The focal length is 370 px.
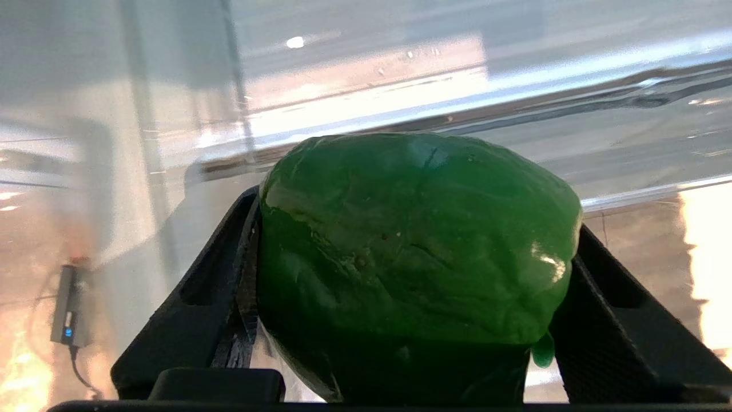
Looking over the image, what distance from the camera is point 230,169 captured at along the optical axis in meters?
0.243

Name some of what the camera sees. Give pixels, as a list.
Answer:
- glossy dark-green bell pepper [417, 240]
